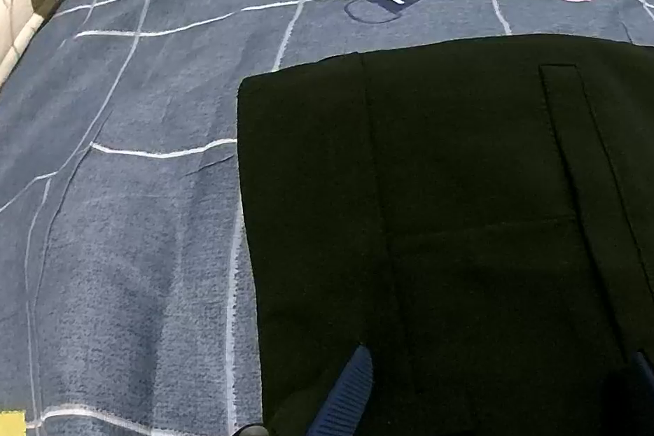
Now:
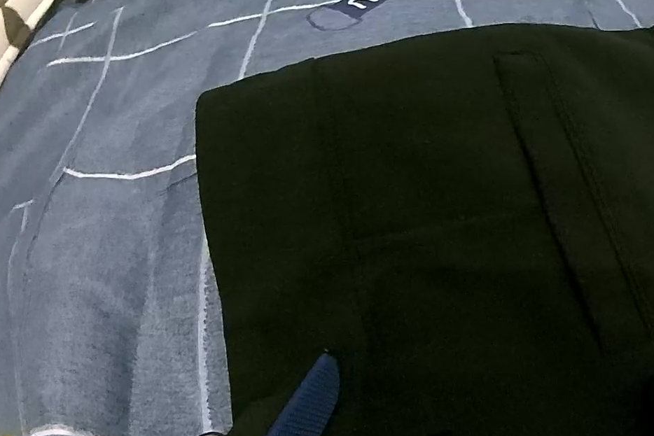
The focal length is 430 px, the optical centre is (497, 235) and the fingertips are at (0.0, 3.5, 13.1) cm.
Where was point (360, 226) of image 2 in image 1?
[399, 224]
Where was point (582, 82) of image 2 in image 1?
[618, 98]
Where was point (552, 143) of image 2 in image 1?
[588, 157]
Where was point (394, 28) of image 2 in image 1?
[433, 26]
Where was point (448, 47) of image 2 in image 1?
[492, 53]
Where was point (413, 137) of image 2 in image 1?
[456, 140]
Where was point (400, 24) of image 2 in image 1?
[439, 22]
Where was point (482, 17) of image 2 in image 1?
[519, 22]
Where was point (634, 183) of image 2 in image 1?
out of view
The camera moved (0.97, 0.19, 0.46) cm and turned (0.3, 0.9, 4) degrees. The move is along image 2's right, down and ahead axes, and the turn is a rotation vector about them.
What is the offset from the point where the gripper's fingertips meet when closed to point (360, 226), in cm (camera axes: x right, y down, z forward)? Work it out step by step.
Same point in image 1: (399, 224)
Lens distortion: too large to triangulate
Depth: about 12.4 cm
Right of the camera: about -4.1 cm
Down from the camera: about -0.3 cm
From the fingertips = (right, down, depth) - fingertips = (-4.1, -0.3, 12.4) - (0.0, 3.5, 13.1) = (-4.1, -3.8, -0.7) cm
Would closing now pinch that exact spot? no
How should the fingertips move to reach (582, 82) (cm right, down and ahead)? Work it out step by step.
Same point in image 1: (618, 98)
Lens distortion: too large to triangulate
Depth: about 15.5 cm
Right of the camera: about 3.2 cm
Down from the camera: about -5.9 cm
From the fingertips = (right, down, depth) - fingertips = (3.2, -5.9, 15.5) - (0.0, 3.5, 13.1) = (3.2, -9.4, 2.4) cm
Would closing now pinch that exact spot? no
